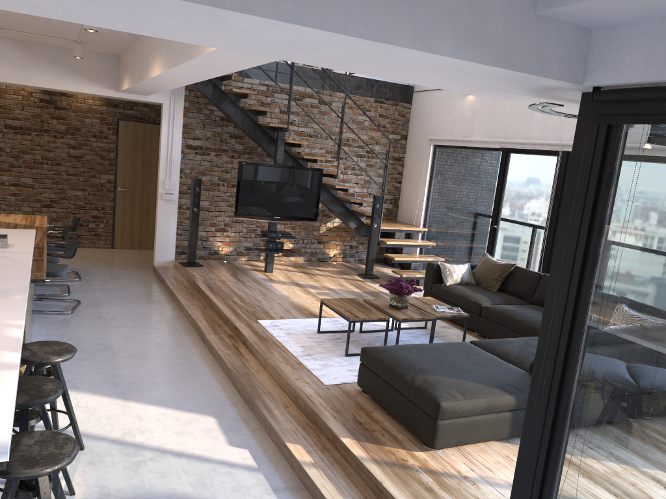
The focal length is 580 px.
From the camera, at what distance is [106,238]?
9499 mm

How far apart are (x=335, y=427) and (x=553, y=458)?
5.73 feet

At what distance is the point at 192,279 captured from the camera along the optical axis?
287 inches

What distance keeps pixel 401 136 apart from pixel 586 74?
7682 millimetres

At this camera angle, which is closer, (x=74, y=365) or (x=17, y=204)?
(x=74, y=365)

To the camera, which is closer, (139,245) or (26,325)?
(26,325)

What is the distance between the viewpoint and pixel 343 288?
7.66 metres

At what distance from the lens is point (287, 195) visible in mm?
7820

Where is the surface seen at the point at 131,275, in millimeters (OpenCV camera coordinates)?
(-2785, 232, 7953)

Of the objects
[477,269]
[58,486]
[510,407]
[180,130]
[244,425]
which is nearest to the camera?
[58,486]

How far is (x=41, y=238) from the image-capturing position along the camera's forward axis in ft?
19.7

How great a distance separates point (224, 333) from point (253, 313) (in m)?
0.52

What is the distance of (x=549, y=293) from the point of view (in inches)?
88.0

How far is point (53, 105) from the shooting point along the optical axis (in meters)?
8.76

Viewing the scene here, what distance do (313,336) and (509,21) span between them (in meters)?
4.06

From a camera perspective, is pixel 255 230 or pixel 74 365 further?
pixel 255 230

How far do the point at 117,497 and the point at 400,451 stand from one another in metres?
1.63

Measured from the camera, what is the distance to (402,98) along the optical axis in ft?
30.7

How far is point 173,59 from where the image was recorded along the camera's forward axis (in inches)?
164

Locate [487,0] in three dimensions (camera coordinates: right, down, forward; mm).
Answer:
(463, -773, 1727)

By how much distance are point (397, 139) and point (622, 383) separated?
7.85 m

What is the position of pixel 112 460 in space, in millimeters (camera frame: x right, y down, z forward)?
(-1320, 1209, 3448)

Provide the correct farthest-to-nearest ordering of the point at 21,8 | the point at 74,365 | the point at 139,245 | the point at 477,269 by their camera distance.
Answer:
1. the point at 139,245
2. the point at 477,269
3. the point at 74,365
4. the point at 21,8
